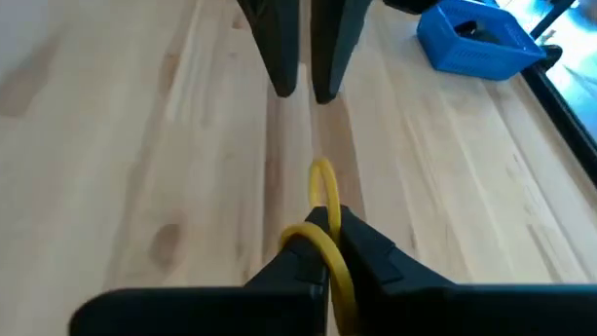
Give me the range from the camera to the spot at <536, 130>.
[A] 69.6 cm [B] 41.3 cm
B

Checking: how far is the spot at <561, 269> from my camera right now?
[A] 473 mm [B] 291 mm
B

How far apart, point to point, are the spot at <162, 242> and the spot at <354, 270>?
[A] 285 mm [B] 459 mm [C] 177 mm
C

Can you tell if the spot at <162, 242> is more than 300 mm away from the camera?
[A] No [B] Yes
A

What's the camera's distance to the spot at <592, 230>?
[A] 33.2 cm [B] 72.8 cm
A

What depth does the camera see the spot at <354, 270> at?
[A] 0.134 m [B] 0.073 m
B

